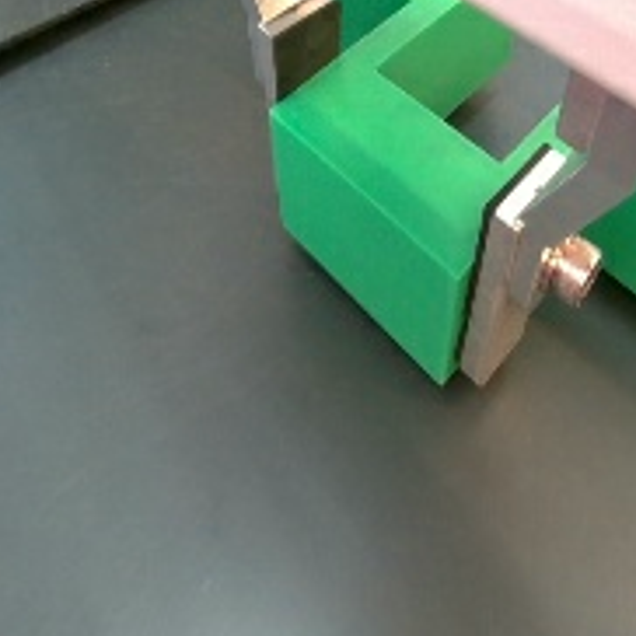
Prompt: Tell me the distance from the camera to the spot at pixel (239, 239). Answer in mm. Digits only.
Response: 173

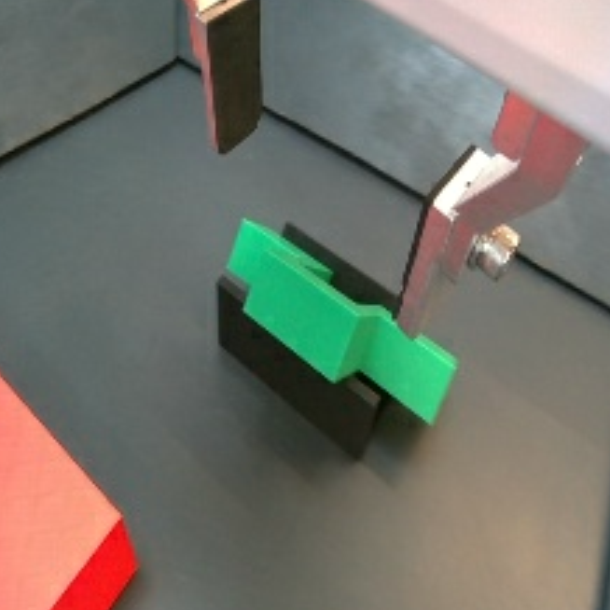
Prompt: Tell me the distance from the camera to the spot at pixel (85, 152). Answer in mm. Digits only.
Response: 432

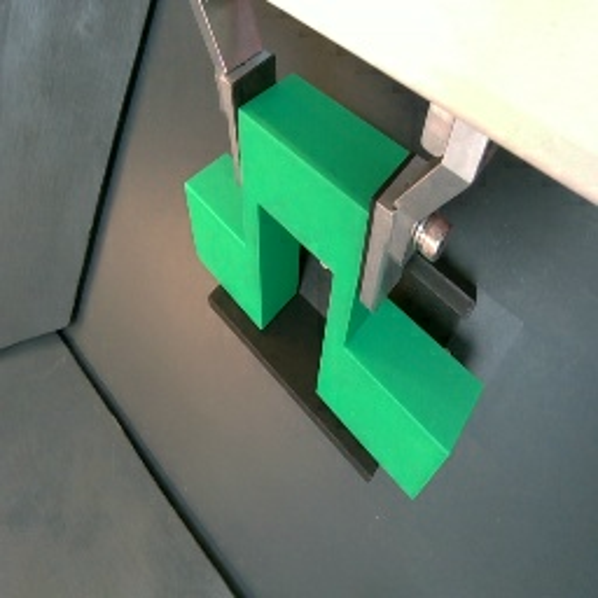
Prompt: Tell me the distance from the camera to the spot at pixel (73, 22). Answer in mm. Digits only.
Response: 257

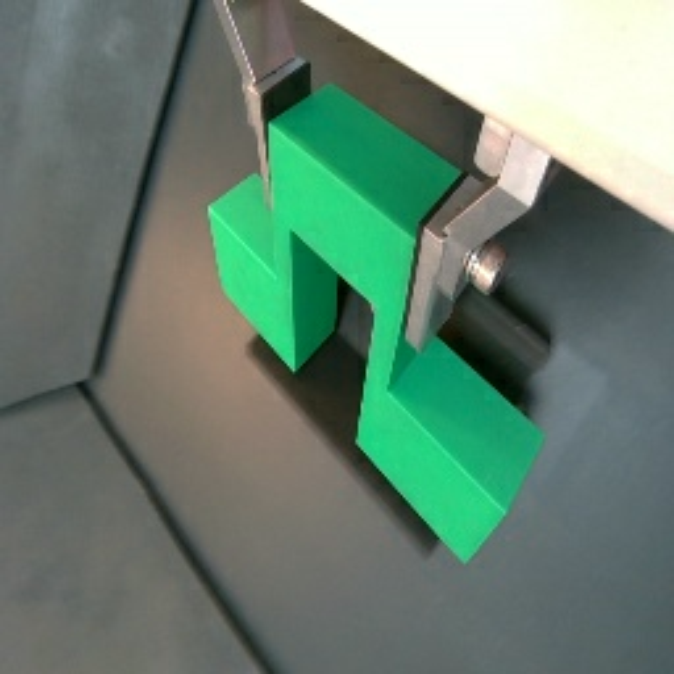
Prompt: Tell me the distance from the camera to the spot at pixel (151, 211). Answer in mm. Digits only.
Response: 305

